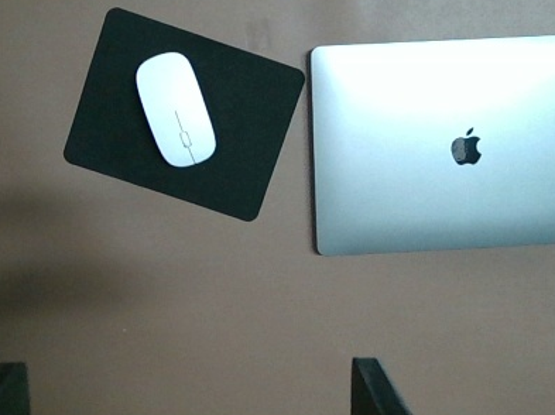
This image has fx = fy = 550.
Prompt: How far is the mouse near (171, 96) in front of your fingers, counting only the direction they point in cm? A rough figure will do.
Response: 37 cm.

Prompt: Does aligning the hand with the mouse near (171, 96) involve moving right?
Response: No.

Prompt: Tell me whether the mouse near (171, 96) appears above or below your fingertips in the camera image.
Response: Above.

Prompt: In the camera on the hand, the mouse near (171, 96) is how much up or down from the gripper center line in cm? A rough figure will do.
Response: Up 10 cm.

